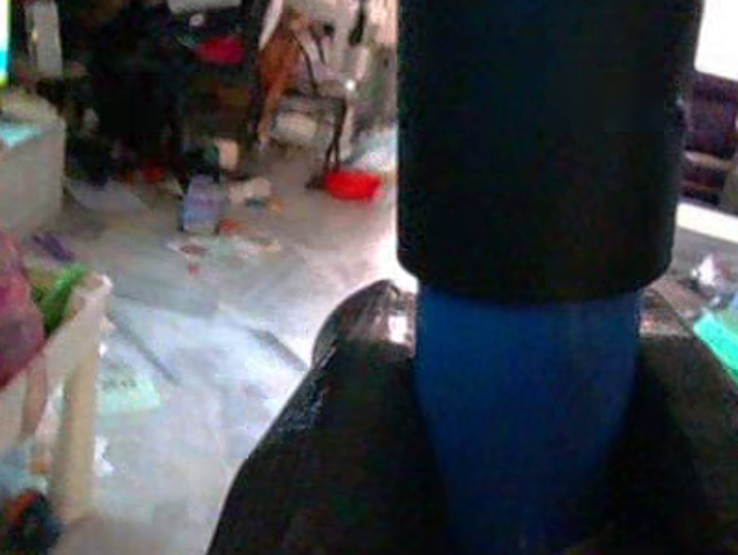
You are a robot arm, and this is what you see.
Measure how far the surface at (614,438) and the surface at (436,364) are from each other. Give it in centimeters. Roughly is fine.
2 cm.
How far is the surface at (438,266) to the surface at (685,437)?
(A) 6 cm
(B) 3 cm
(B)
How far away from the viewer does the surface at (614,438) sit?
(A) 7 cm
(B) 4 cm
(A)
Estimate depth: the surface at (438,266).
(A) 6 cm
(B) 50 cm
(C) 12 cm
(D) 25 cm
(A)
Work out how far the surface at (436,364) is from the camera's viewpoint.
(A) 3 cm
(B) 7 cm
(B)
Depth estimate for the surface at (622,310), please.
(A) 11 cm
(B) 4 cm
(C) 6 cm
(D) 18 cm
(C)
